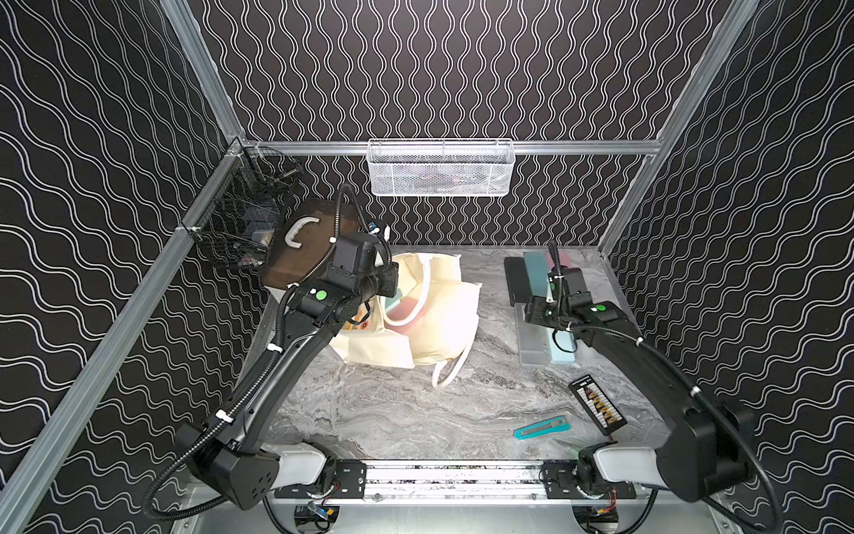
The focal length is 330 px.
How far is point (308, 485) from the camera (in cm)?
61.9
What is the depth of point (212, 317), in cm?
84.4
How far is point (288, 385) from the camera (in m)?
0.45
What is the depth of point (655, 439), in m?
0.82
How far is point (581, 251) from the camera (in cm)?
121.7
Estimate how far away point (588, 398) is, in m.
0.86
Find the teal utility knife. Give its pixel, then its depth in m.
(548, 426), 0.831 m
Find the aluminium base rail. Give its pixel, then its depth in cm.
(400, 478), 76.8 cm
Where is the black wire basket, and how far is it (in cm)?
(239, 224), 94.7 cm
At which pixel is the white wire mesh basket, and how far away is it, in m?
(392, 167), 0.864 m
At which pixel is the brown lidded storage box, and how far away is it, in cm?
(308, 229), 101.3 cm
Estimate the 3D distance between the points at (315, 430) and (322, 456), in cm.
20.6
